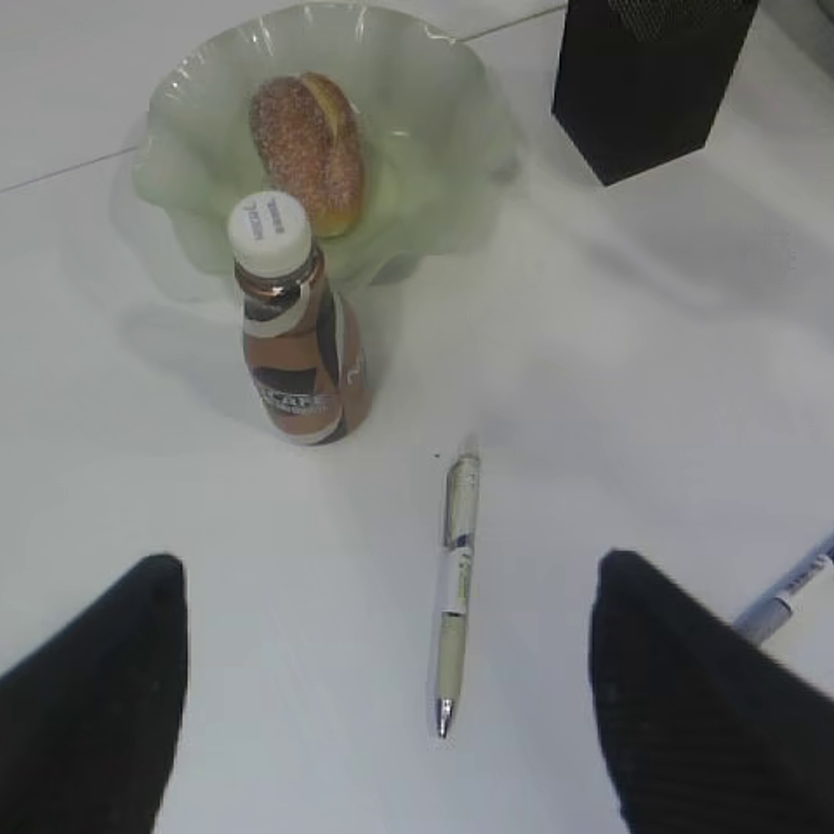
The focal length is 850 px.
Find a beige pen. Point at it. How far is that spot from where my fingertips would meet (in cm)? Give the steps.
Where the fingertips would meet: at (389, 614), depth ≈ 12.0 cm
Beige pen: at (456, 591), depth ≈ 41.5 cm
Forward = object depth − fingertip depth = 41.5 − 12.0 = 29.5 cm
Right of the fingertips ≈ 3.8 cm
Down from the fingertips ≈ 6.6 cm
Straight-line distance = √(forward² + right² + down²) = √(29.5² + 3.8² + 6.6²) = 30.5 cm
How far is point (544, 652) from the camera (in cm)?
40.8
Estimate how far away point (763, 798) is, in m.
0.071
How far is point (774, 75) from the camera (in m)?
0.564
